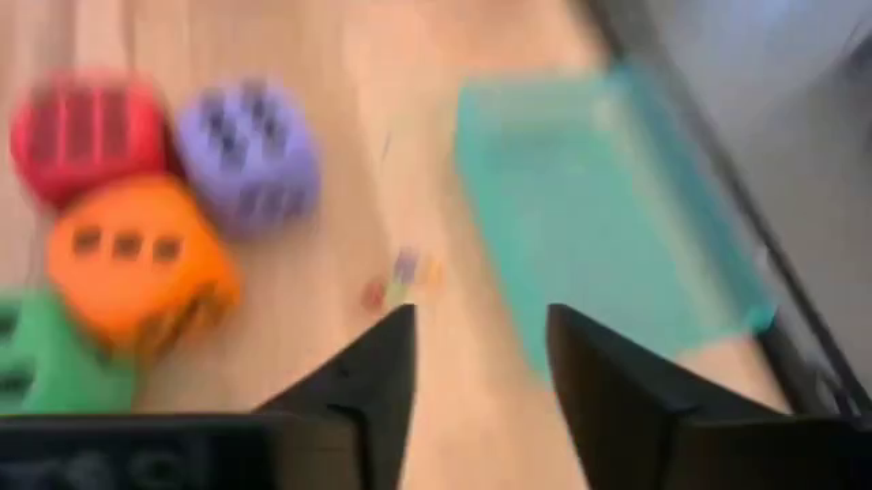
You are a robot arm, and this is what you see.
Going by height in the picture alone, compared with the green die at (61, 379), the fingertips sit higher.
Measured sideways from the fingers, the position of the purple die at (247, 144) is 0.137 m left.
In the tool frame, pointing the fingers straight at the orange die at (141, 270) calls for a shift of 0.178 m left and 0.042 m down.
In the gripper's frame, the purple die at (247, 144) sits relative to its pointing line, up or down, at 0.018 m up.
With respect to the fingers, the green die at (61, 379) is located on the left.
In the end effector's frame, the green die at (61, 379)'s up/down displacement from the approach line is 0.084 m down.
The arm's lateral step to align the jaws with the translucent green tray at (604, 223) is 0.144 m right.
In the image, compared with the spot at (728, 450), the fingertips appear higher.
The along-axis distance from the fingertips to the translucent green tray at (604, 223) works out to 0.300 m.
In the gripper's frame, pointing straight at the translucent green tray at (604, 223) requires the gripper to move down.
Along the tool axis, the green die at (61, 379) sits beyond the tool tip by 0.088 m.
